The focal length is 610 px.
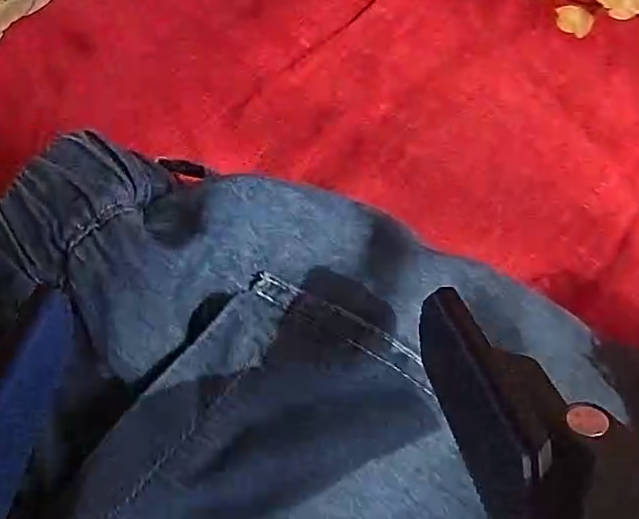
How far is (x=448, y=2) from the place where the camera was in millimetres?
218

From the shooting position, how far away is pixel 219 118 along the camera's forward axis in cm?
21.3

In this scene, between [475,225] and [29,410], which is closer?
[29,410]

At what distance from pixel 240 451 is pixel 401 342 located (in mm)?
44

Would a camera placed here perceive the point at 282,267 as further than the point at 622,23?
No

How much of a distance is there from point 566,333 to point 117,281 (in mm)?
109

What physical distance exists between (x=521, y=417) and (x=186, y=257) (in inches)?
3.24

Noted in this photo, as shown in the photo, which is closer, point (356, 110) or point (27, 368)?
point (27, 368)

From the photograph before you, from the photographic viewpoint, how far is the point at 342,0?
227 mm

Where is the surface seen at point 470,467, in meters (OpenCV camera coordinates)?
(0.026, 0.036, 0.098)

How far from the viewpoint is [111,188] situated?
14.2 centimetres

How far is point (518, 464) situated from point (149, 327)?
0.09m

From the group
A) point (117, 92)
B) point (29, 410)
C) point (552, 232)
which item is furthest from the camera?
point (117, 92)

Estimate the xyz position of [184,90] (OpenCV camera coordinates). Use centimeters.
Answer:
(-5.1, -6.3, 22.1)

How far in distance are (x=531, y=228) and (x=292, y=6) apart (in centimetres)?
13.0

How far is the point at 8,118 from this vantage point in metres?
0.23

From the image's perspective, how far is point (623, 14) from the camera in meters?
0.20

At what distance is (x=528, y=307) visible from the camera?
14.5 centimetres

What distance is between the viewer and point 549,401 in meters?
0.09

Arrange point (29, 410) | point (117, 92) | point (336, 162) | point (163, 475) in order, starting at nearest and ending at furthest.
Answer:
1. point (29, 410)
2. point (163, 475)
3. point (336, 162)
4. point (117, 92)

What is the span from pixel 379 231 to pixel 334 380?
40 mm

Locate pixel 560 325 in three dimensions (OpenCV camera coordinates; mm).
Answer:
(61, 19, 146)

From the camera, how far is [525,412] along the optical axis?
8.7cm
